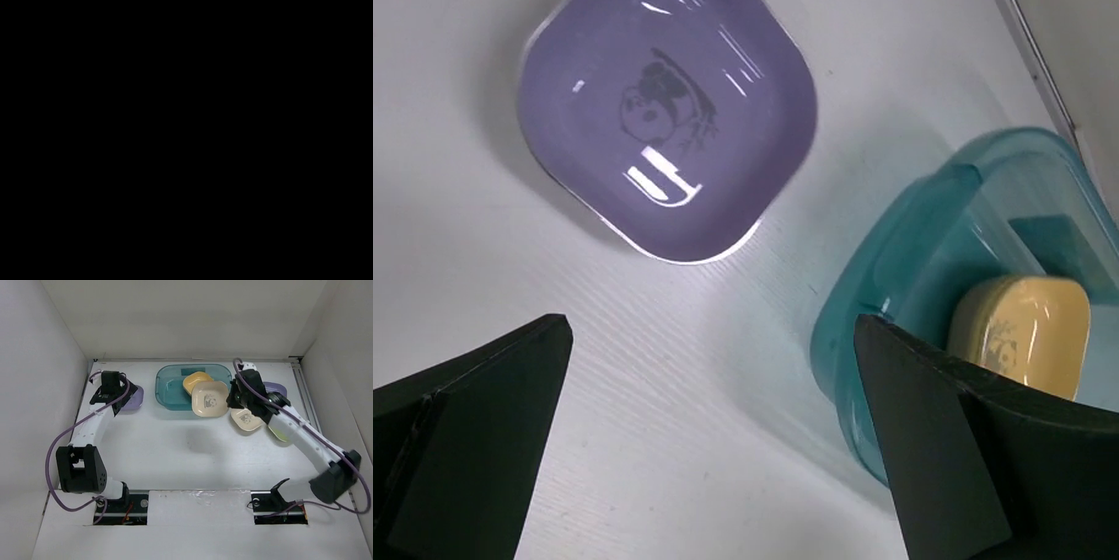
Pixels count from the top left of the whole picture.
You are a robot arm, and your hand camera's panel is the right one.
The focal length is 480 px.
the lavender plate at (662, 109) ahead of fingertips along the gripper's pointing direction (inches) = 6
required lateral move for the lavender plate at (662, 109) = left
